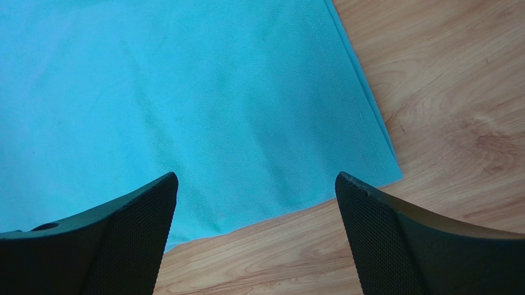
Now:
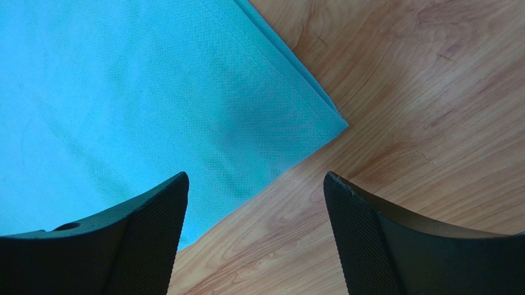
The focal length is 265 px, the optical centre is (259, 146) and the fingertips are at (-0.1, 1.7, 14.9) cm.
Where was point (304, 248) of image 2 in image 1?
[325, 282]
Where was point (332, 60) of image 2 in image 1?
[405, 145]
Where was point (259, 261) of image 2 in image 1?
[279, 282]
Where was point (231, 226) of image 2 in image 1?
[266, 244]
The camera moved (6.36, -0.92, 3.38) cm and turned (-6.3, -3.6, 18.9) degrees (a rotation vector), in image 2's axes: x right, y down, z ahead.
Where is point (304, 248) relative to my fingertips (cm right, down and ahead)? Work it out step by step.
In image 1: (325, 282)
Lens distortion: small
Corrected for the turn = (325, 282) rotated by (6.3, 3.6, -18.9) degrees = (375, 220)
Disparity in x = 375 − 304 = 71 px
Pixels from centre = 375 − 259 = 116 px
Depth = (focal length × move right − pixels from centre × move ahead) / disparity = (265 × 6.36 − 116 × 3.38) / 71 = (1685.4 − 392.08) / 71 = 1293.32 / 71 = 18.2 cm
Right of the camera = (x − centre x) × depth / focal length = (304 − 259) × 18.2 / 265 = 3.1 cm
Down from the camera = (y − centre y) × depth / focal length = (248 − 146) × 18.2 / 265 = 7.0 cm
From the fingertips = (right, down, depth) − fingertips = (3.1, 7.0, 18.2) − (-0.1, 1.7, 14.9) = (3.2, 5.3, 3.3) cm
Is that point where the fingertips would close? no
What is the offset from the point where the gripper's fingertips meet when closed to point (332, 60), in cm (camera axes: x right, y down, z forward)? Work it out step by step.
In image 1: (405, 145)
Lens distortion: small
Corrected for the turn = (405, 145) rotated by (6.3, 3.6, -18.9) degrees = (416, 63)
Disparity in x = 416 − 332 = 84 px
Pixels from centre = 416 − 259 = 157 px
Depth = (focal length × move right − pixels from centre × move ahead) / disparity = (265 × 6.36 − 157 × 3.38) / 84 = (1685.4 − 530.66) / 84 = 1154.74 / 84 = 13.7 cm
Right of the camera = (x − centre x) × depth / focal length = (332 − 259) × 13.7 / 265 = 3.8 cm
Down from the camera = (y − centre y) × depth / focal length = (60 − 146) × 13.7 / 265 = -4.4 cm
From the fingertips = (right, down, depth) − fingertips = (3.8, -4.4, 13.7) − (-0.1, 1.7, 14.9) = (3.9, -6.1, -1.2) cm
Is that point where the fingertips would close? no
